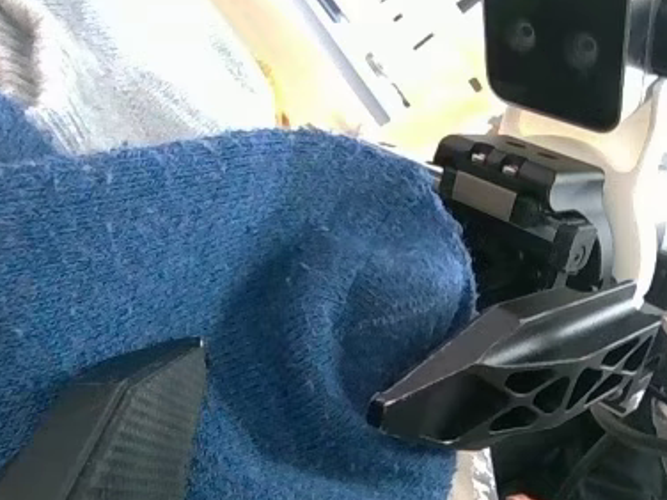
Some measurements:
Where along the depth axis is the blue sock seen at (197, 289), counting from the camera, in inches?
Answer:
4.2 in.
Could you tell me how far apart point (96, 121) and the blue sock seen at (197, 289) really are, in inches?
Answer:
2.9 in.
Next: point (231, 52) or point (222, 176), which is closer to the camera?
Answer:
Point (222, 176).
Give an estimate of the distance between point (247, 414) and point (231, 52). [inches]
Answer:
7.3 in.
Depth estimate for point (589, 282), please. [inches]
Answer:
6.4 in.
